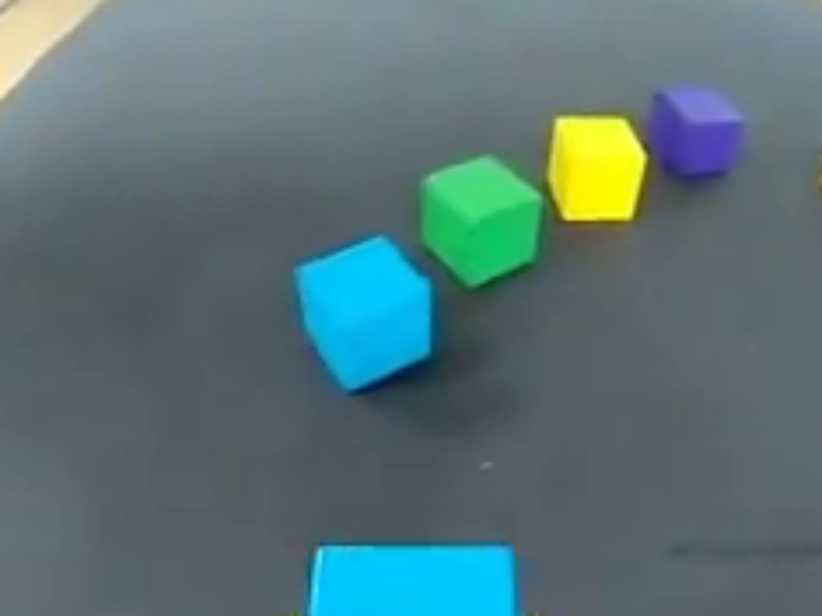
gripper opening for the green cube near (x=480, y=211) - 4.5 centimetres
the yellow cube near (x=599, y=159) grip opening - 3.7 centimetres
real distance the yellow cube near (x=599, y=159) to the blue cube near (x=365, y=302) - 11.8 centimetres
